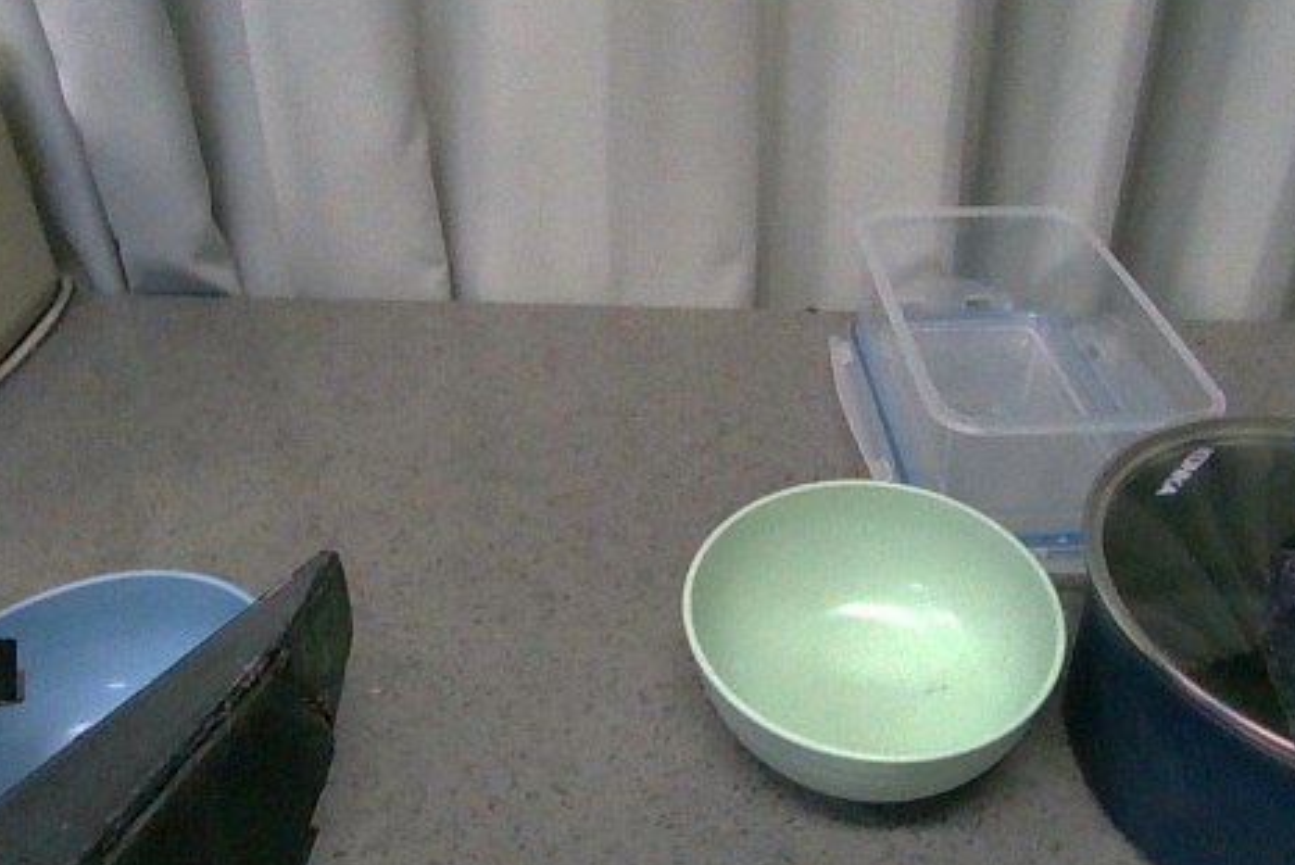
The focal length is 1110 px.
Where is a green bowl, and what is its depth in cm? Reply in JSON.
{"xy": [873, 629], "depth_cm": 44.0}
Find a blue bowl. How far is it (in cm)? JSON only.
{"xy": [95, 638], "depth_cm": 40.8}
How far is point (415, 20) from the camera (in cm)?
61.4
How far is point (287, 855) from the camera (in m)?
0.088
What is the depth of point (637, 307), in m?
0.693
